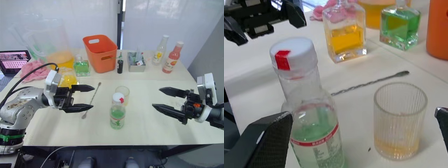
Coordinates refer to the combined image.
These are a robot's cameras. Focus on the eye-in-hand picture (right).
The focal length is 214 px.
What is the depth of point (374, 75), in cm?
47.7
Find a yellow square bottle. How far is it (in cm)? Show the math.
Pixel: (344, 33)
Edges: (325, 30), (365, 24)
Size in the image = √((365 − 325)² + (30 − 24)²) = 40 px
Physical size ≈ 9.5 cm
Distance = focal length × physical size / size in the image = 214 × 9.5 / 40 = 50.8 cm
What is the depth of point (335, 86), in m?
0.456
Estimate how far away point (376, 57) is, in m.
0.533
